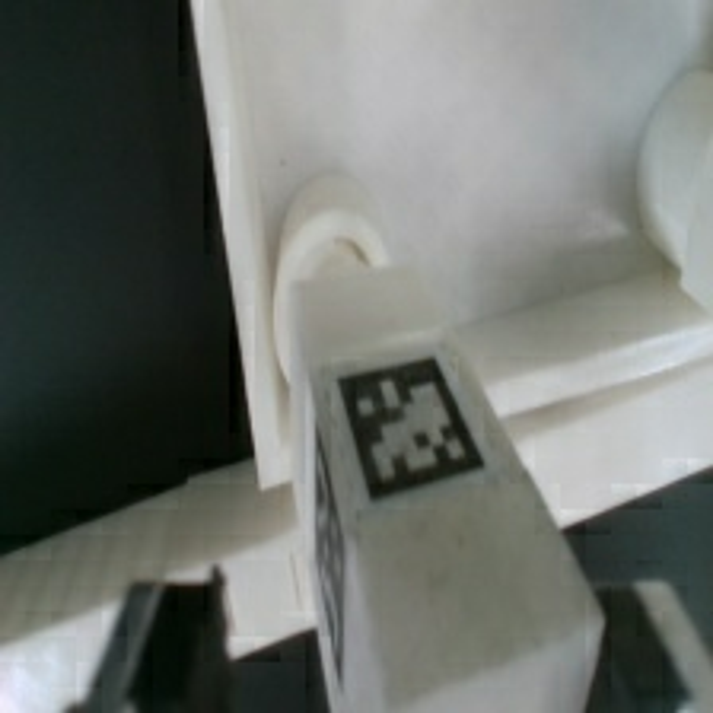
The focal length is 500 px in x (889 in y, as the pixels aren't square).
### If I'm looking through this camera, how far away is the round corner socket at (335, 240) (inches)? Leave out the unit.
5.2

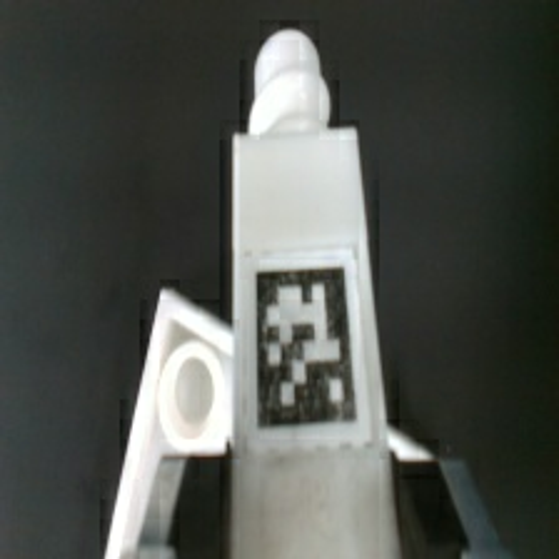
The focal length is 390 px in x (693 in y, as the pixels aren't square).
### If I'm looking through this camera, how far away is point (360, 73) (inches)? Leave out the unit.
9.8

